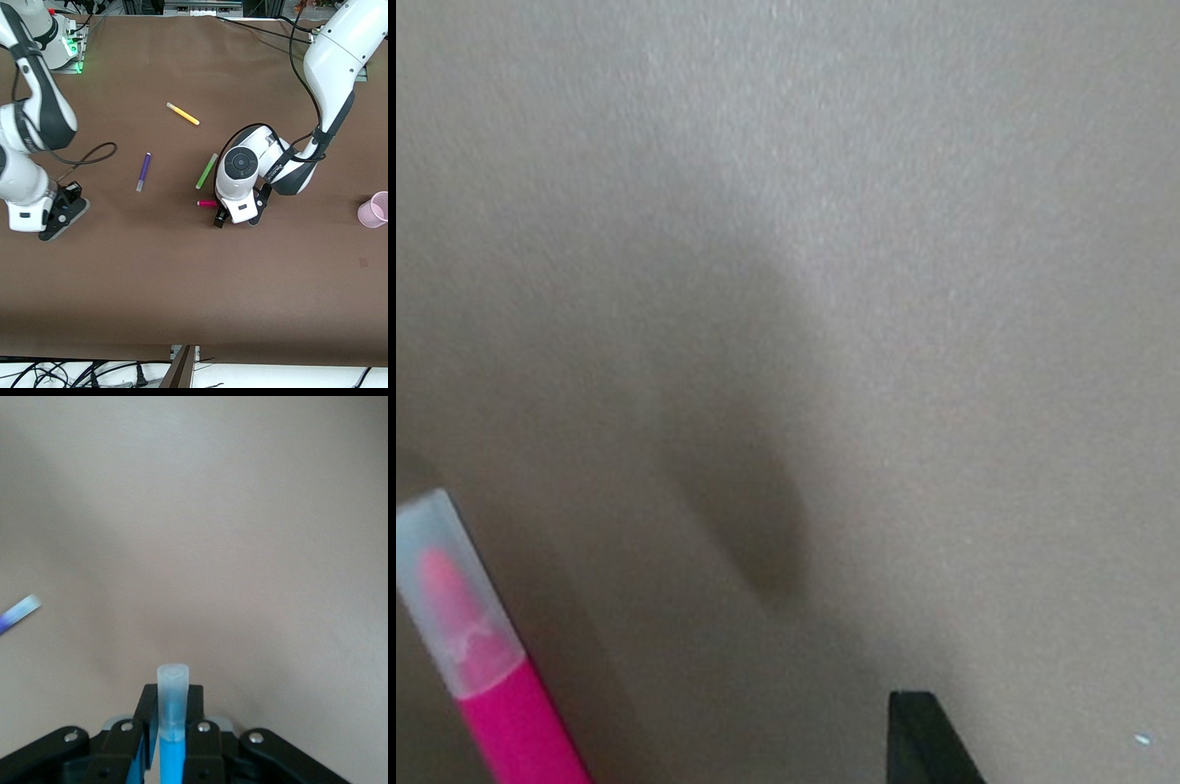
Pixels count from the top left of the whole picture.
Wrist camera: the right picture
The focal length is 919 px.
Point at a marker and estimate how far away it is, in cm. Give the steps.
Position in the image: (528, 735)
Endpoints: (475, 740), (551, 702)
Apparent size = √((551 − 475)² + (740 − 702)²) = 85 px
Actual size ≈ 1.6 cm
Depth = focal length × actual size / apparent size = 919 × 1.6 / 85 = 17.3 cm
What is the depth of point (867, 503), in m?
0.169
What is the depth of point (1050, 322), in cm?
16.4
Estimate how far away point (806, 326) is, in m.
0.166
